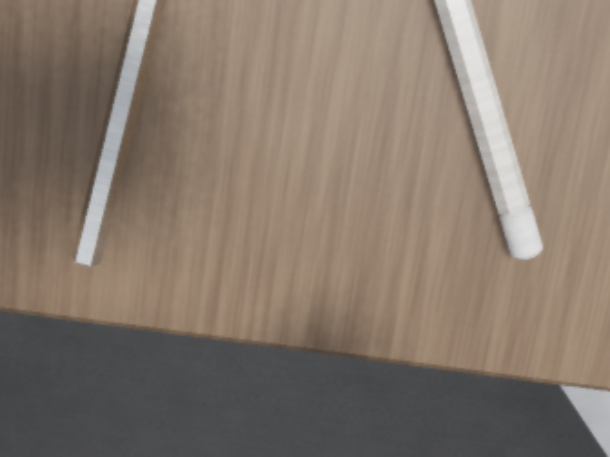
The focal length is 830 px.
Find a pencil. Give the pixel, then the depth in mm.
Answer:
(456, 13), 185 mm

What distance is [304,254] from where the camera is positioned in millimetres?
208

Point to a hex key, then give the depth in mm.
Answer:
[135, 46], 187 mm

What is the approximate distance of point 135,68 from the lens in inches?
7.42

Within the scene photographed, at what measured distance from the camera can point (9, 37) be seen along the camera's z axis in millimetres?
192

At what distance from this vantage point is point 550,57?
0.195 m

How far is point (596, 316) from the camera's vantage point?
0.702 feet

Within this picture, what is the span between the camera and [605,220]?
0.679ft

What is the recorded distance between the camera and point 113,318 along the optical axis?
213 millimetres

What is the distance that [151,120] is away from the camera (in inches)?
7.81
